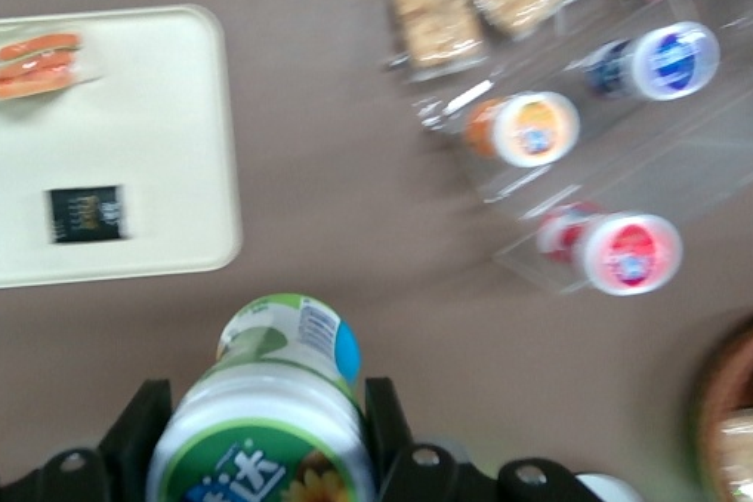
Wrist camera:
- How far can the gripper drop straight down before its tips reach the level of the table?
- 442 millimeters.
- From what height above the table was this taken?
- 589 millimeters.
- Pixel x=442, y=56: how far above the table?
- 59 millimeters.
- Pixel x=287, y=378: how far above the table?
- 463 millimeters.
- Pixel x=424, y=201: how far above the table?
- 0 millimeters.
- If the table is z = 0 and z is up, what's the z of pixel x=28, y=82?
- 57 millimeters.
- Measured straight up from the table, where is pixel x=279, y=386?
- 466 millimeters.
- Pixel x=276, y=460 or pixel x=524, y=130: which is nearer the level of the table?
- Pixel x=524, y=130.
